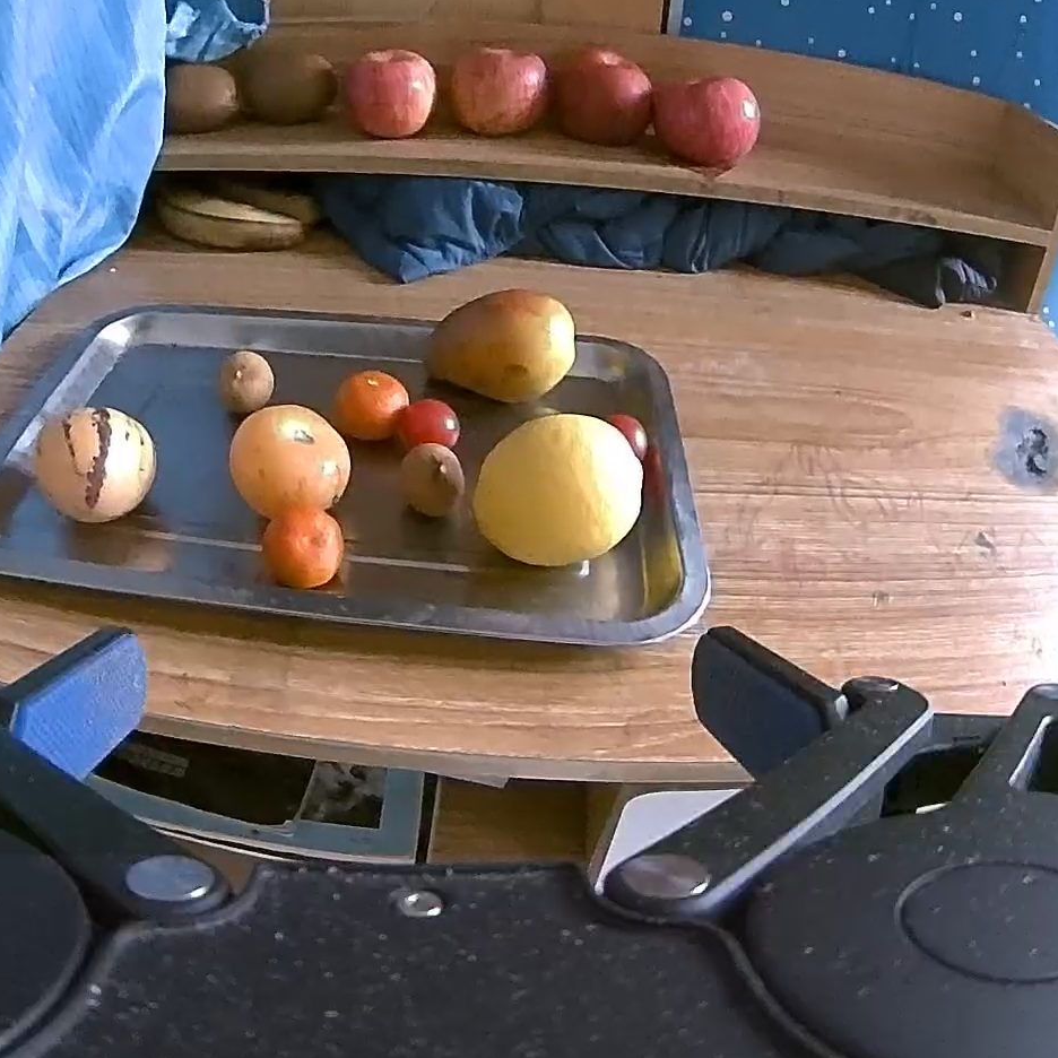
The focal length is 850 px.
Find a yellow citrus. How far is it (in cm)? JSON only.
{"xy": [558, 488], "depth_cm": 29.8}
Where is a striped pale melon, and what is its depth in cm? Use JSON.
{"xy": [95, 464], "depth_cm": 30.8}
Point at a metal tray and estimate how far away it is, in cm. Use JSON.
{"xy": [137, 557], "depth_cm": 32.2}
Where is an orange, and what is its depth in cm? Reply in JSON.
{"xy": [291, 460], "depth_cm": 32.0}
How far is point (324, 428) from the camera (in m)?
0.336
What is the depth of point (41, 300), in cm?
49.0
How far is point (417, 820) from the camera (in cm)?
36.5
